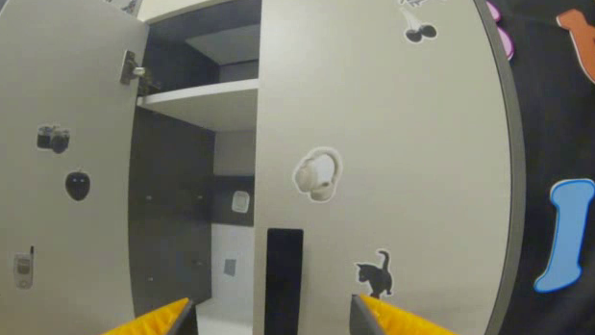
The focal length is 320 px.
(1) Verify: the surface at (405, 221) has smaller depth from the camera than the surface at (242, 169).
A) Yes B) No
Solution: A
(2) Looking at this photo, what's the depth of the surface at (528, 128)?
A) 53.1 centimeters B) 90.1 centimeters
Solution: A
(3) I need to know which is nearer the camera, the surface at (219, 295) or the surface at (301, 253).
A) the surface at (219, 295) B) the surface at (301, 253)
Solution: B
